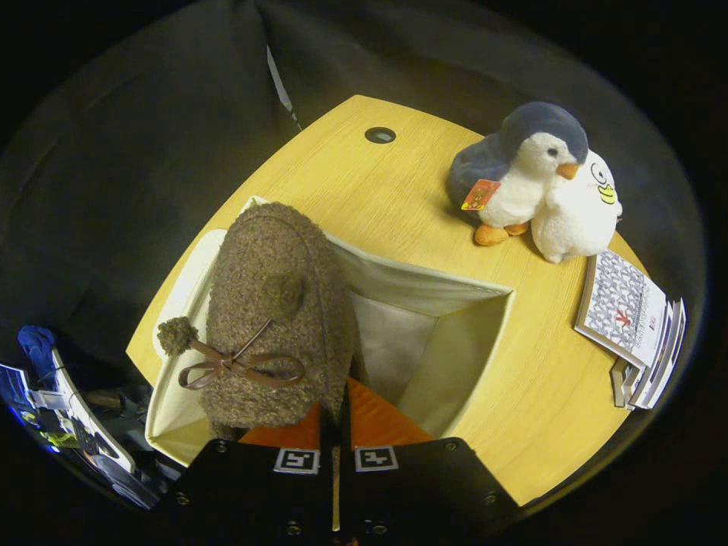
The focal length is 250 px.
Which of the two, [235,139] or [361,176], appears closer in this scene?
[361,176]

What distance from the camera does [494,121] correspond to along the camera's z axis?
0.347m

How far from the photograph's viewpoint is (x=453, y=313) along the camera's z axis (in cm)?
21.8

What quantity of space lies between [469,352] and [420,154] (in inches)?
14.94

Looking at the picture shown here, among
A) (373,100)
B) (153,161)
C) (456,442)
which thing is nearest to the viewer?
(456,442)

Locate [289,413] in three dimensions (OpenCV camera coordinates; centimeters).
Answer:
(-2.9, 6.8, 8.4)

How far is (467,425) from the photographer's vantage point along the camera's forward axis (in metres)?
0.226

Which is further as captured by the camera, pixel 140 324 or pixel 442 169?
pixel 442 169

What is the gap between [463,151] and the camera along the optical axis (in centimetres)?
26.0

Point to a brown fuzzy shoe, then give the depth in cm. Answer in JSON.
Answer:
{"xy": [278, 315], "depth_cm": 10.0}

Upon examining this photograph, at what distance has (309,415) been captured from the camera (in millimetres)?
90

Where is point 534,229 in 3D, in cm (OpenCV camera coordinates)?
(23.2, -6.7, 26.8)

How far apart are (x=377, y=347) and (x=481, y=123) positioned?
20.67 inches

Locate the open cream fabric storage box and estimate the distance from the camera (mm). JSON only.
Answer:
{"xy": [451, 346], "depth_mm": 188}

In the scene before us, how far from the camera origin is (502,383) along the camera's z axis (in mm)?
245

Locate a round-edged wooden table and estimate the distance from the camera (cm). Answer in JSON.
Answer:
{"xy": [375, 205], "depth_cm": 33.5}

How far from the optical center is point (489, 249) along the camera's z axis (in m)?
0.312

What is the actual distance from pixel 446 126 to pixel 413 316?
466 millimetres

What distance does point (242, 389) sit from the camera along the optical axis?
8.4 centimetres

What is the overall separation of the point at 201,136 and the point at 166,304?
48.0 centimetres
